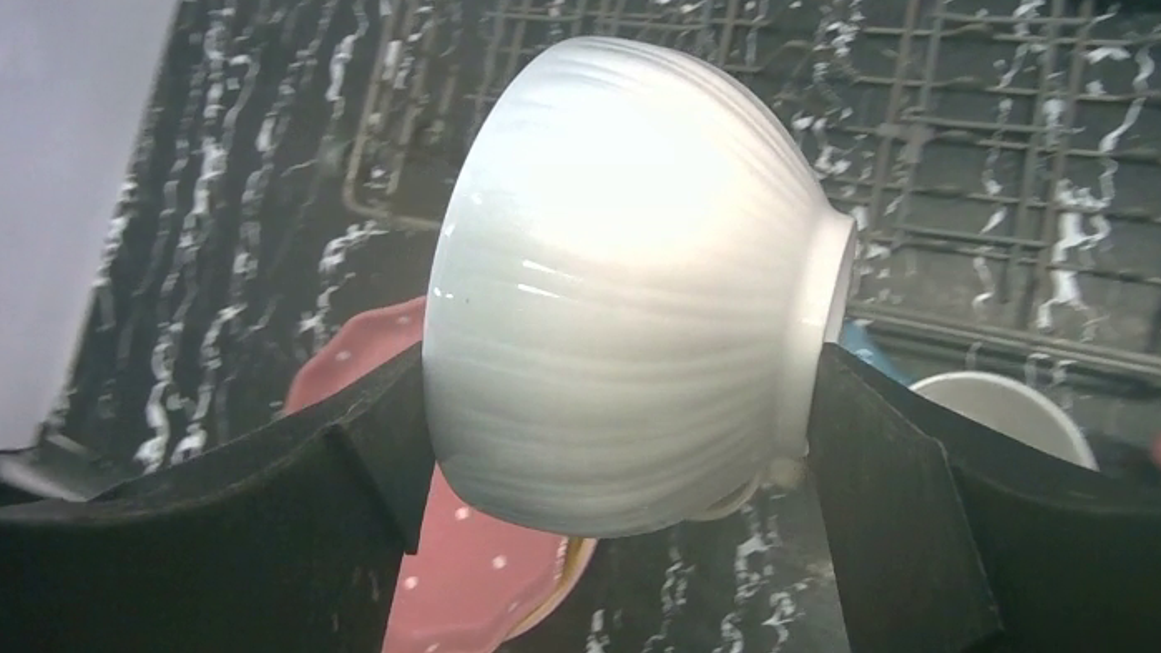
**Question:** To drag the dish rack at (1072,153) away from the centre of the photo, which way should it be pulled, left or right?
**Answer:** right

**Question:** If the camera panned right, would the dish rack at (1072,153)'s distance from the centre of the view grow?
**Answer:** no

